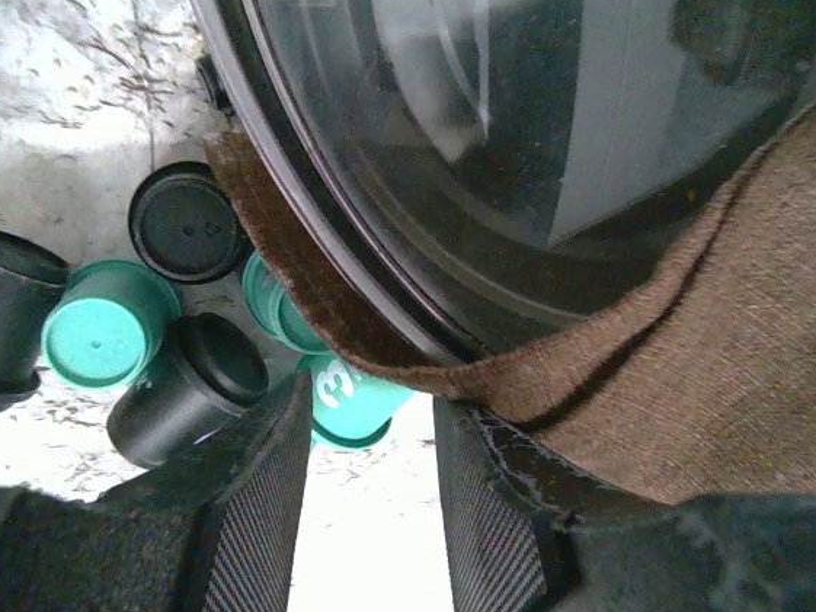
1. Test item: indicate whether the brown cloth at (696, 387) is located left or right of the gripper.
right
